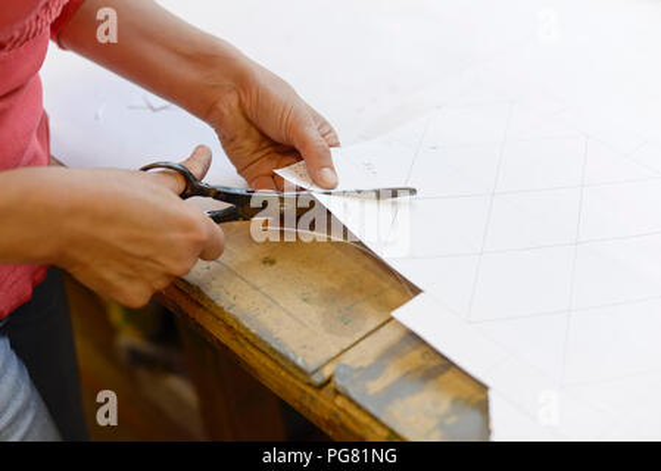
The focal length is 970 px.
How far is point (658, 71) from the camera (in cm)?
103.3
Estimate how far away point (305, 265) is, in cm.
83.1
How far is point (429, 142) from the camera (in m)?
0.929
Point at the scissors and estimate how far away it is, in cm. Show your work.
Location: (261, 197)
Edges: (140, 168), (414, 195)
Size in the image = sqrt((414 - 140)^2 + (195 - 168)^2) = 275 px
True size ≈ 24.0 cm
Distance from the camera = focal length * true size / size in the image = 970 * 24.0 / 275 = 84.7 cm
